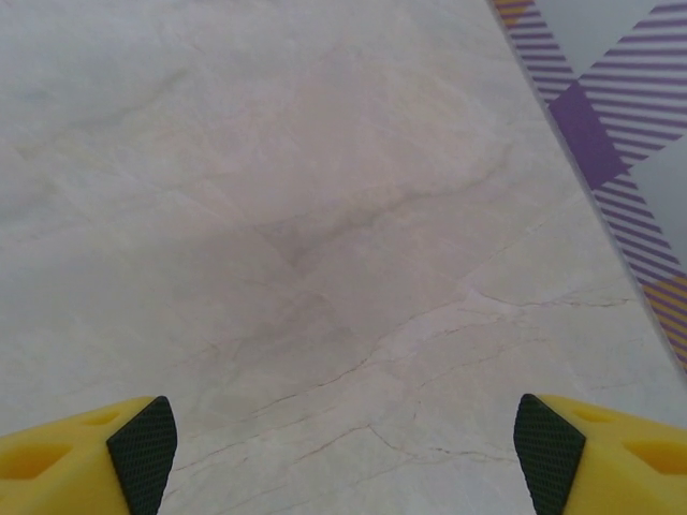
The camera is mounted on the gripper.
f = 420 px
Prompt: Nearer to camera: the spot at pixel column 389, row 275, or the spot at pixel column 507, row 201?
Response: Of the spot at pixel column 389, row 275 and the spot at pixel column 507, row 201, the shallower in depth is the spot at pixel column 389, row 275.

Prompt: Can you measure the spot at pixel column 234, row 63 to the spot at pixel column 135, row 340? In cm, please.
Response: The segment joining the spot at pixel column 234, row 63 and the spot at pixel column 135, row 340 has a length of 16.7 centimeters.

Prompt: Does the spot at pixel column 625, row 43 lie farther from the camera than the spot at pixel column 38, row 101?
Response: yes

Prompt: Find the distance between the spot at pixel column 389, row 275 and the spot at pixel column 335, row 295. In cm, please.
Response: The spot at pixel column 389, row 275 and the spot at pixel column 335, row 295 are 3.3 centimeters apart.

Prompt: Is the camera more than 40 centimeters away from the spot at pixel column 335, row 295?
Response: no

